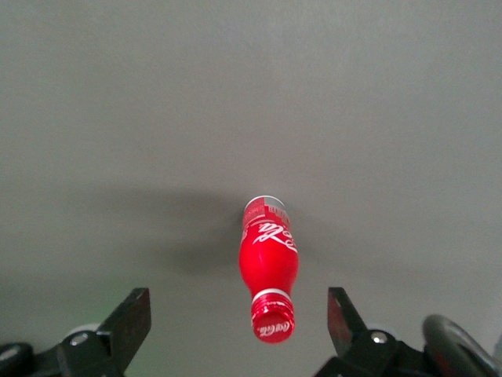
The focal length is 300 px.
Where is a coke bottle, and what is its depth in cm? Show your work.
Location: (269, 254)
Endpoints: (240, 269), (297, 269)
Size in the image = 297 − 240 = 57 px
Physical size ≈ 4.3 cm
Depth = focal length × physical size / size in the image = 300 × 4.3 / 57 = 22.6 cm
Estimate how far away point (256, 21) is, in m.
0.304
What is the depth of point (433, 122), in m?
0.337
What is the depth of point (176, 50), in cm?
31.0
